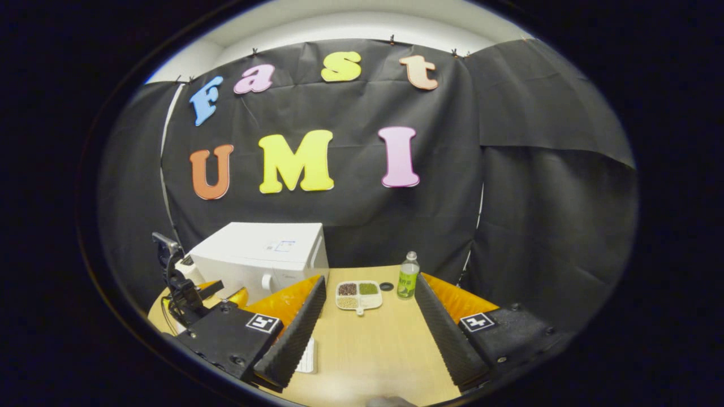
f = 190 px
> Pixel <271, 172> and pixel <332, 323>: which of them is farther from the lens? Answer in a sentence.
Of pixel <271, 172> and pixel <332, 323>, the one sitting further away is pixel <271, 172>.
> Is pixel <341, 200> in excess of 190 cm from the lens?
nope
> I'm checking: pixel <410, 211> further than 40 cm from the camera?
yep
> Depth reading at pixel <502, 241>? No need to be exact. Answer in a sentence.
In camera coordinates, pixel <502, 241> has a depth of 64 cm.
> I need the actual distance from pixel <410, 211> to pixel <322, 159>, not the on-screen one. No need to be exact. Answer in a sentence.
The real-world distance between pixel <410, 211> and pixel <322, 159> is approximately 49 cm.
